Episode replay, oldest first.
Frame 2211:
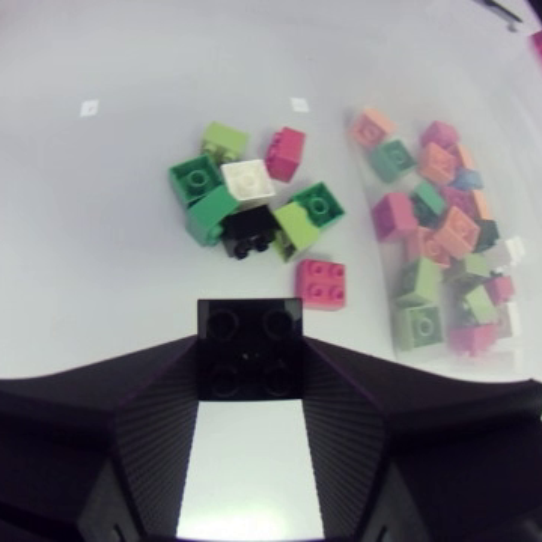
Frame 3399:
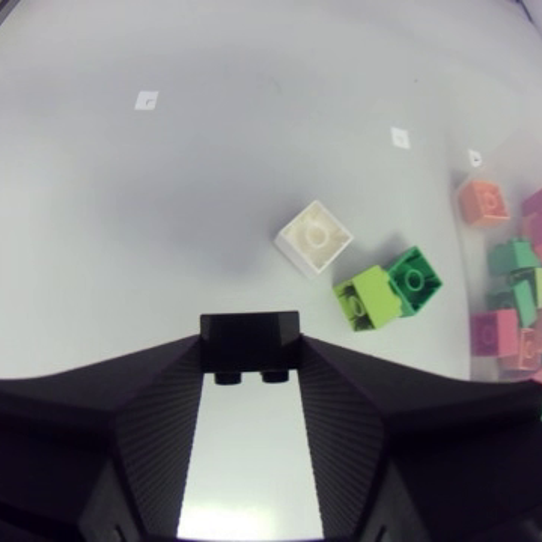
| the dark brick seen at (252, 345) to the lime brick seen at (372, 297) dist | 99 millimetres |
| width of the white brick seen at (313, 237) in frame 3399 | 36 millimetres |
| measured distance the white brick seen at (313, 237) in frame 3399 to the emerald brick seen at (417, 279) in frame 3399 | 72 millimetres |
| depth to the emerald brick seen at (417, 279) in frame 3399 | 196 millimetres |
